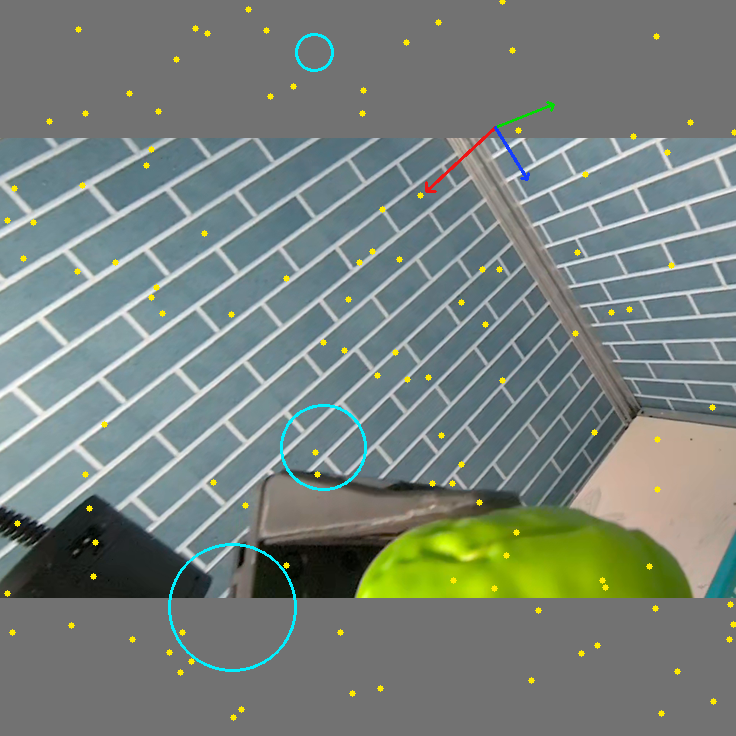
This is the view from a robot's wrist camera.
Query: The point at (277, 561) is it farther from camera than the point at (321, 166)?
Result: no
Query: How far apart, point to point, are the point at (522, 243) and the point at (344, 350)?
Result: That's roughly 0.353 meters.
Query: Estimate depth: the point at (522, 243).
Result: I'd estimate 0.858 meters.
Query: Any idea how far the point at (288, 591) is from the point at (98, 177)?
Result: Just about 0.668 meters.
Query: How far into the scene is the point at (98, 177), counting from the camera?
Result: Roughly 0.699 meters.
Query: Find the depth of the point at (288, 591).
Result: The camera is 0.150 meters from the point at (288, 591).
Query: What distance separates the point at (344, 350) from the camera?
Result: The point at (344, 350) sits about 0.785 meters away.
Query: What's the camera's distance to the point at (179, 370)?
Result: Approximately 0.727 meters.
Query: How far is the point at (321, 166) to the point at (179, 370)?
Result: Just about 0.319 meters.
